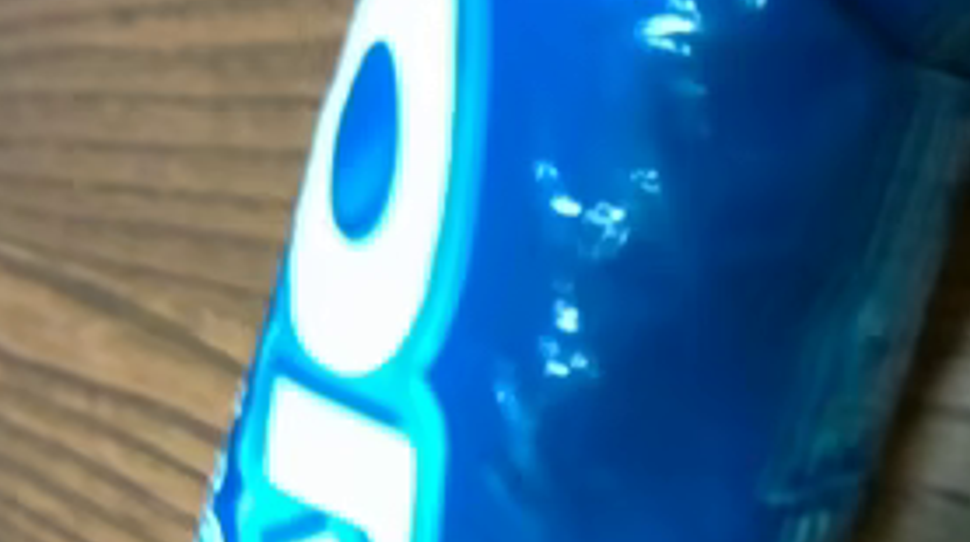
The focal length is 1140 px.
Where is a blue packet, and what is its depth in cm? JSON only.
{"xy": [670, 78], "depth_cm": 6.3}
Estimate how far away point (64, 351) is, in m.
0.154
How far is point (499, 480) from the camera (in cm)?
7.1
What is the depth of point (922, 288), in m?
0.081
